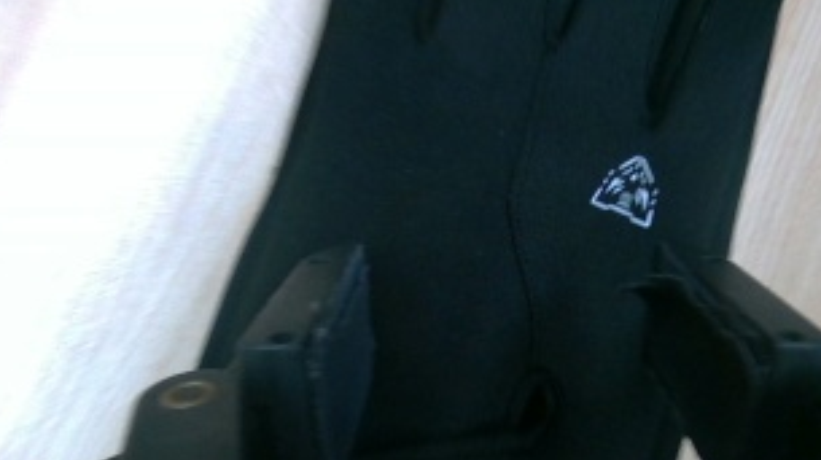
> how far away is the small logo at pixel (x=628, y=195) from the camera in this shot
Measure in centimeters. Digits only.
12.0
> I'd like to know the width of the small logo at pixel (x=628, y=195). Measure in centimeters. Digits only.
1.2
